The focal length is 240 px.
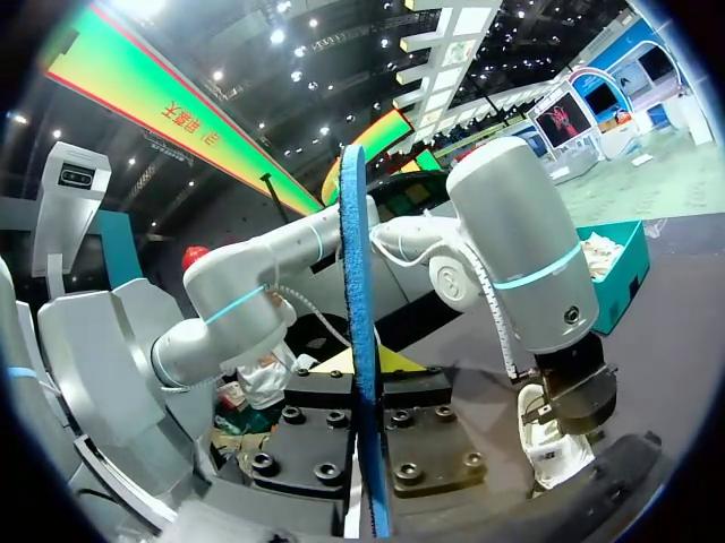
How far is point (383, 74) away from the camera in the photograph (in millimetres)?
4856

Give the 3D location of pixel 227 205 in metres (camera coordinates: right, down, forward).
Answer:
(-3.988, -1.566, 5.863)

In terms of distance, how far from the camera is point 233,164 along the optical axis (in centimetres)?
541.9

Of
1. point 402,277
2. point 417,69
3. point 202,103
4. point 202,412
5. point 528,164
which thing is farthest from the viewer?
point 417,69

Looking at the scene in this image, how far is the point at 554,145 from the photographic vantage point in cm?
508.9

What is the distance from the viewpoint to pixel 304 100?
15.665ft

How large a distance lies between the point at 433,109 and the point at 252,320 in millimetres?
8032

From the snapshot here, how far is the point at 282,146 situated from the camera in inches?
235.32

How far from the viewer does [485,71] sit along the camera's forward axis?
16.947 ft

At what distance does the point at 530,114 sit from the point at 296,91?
23.264 ft

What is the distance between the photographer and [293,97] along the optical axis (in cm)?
456.2

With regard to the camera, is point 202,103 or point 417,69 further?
point 417,69

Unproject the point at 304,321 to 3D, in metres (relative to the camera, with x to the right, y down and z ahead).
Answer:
(-0.748, 0.725, 2.698)

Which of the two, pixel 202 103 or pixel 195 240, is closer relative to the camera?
pixel 202 103

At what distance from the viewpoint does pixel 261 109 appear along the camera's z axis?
439.1 centimetres

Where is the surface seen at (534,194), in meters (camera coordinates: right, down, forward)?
(0.118, -0.047, 0.136)

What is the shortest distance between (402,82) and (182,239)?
7680 millimetres

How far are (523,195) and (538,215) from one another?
1.8cm

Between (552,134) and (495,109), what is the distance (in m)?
2.065

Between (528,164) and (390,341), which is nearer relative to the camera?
(528,164)

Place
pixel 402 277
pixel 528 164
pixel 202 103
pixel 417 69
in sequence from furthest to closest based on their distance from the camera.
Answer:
pixel 417 69 → pixel 202 103 → pixel 402 277 → pixel 528 164

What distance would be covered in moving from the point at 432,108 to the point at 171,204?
26.940 feet

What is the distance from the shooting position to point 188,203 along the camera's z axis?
5.348 metres
